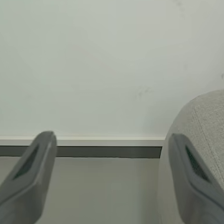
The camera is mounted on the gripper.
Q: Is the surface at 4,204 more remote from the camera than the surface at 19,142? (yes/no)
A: no
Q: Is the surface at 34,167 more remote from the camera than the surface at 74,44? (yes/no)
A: no
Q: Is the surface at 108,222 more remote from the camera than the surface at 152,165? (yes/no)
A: no
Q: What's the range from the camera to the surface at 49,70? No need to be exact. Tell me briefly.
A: Approximately 714 mm.
